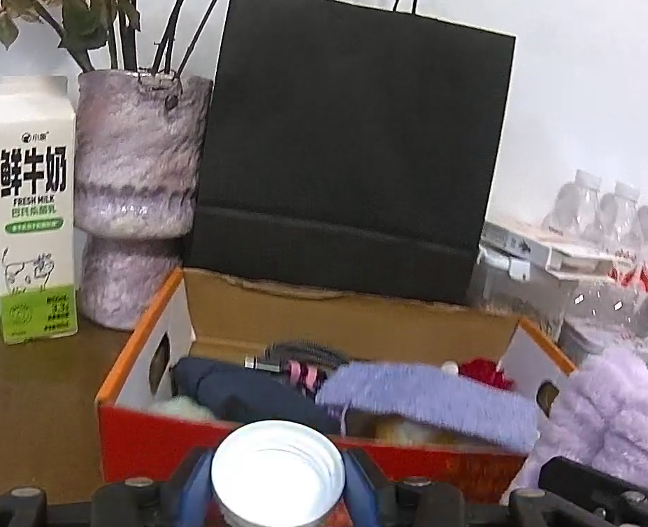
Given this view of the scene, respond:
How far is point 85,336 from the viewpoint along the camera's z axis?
0.44 m

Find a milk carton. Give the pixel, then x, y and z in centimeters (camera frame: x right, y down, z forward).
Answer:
(31, 215), at (-23.8, -4.5, 38.1)

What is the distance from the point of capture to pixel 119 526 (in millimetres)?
76

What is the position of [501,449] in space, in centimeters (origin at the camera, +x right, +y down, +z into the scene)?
(9.9, 9.9, 26.2)

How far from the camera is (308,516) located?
0.421ft

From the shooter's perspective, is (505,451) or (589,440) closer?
(589,440)

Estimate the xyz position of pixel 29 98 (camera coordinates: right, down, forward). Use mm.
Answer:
(-240, -146, 372)

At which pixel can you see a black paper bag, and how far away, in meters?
(353,145), 0.436 meters

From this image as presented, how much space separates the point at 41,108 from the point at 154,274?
18.4 cm

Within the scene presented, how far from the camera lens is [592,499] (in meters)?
0.14

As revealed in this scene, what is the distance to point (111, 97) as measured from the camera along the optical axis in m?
0.39

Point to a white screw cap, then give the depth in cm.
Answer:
(277, 481), 13.7 cm

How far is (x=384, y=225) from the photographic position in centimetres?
45.4

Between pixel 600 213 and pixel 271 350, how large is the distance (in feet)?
1.41

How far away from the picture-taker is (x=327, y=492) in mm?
135

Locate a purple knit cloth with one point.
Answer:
(430,401)

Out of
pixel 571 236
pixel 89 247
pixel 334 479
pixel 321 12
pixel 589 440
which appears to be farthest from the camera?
pixel 571 236

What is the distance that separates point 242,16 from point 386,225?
21.9 centimetres

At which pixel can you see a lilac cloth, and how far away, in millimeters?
(625, 425), 153 millimeters

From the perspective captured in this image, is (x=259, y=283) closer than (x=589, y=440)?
No

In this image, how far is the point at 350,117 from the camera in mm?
430

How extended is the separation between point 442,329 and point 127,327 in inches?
11.55

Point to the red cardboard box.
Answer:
(423, 465)
